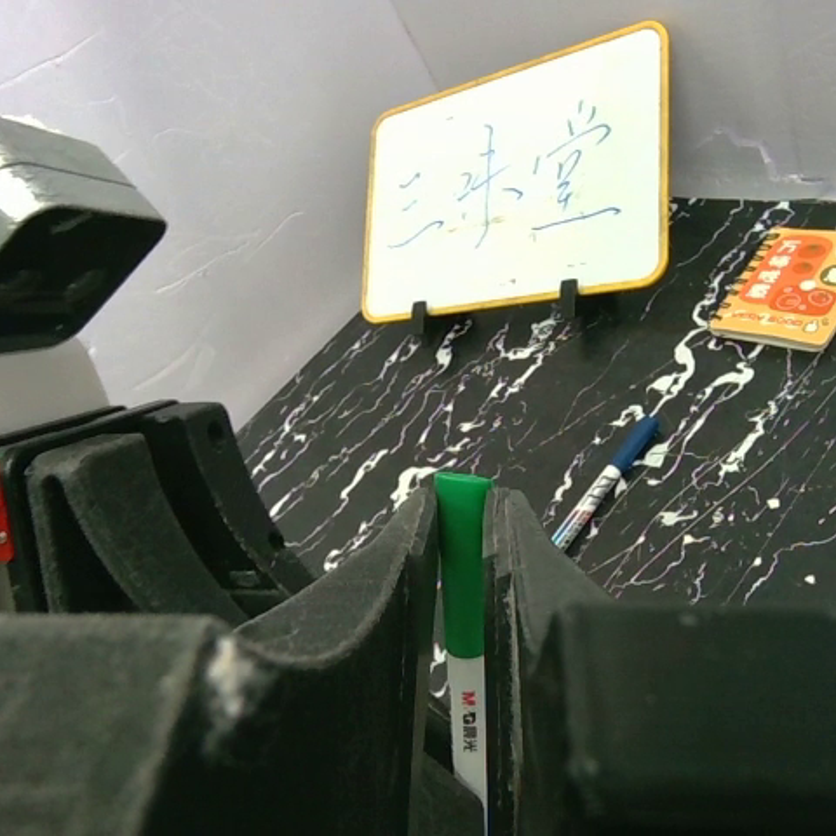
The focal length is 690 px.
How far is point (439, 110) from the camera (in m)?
0.63
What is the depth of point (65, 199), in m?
0.12
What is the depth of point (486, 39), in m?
0.66
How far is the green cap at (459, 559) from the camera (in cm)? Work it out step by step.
Real size ≈ 4.1 cm
Opposite edges: (455, 655), (463, 474)
Apparent size = √((463 − 455)² + (655 − 474)²) = 181 px
Distance = focal length × real size ÷ apparent size = 690 × 4.1 ÷ 181 = 15.6 cm
